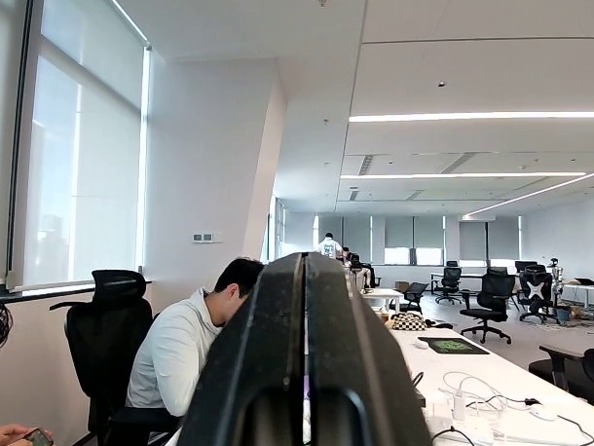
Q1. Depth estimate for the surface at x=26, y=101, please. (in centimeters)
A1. I'd say 173.2 cm.

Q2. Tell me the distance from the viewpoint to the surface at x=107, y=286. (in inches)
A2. Around 49.1 in.

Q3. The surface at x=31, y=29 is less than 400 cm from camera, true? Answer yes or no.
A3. yes

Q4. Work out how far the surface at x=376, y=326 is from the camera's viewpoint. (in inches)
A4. Looks like 2.4 in.

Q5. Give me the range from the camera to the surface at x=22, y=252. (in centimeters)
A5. Around 163.1 cm.

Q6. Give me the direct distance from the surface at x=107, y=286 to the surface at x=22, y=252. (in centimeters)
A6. They're about 81.0 cm apart.

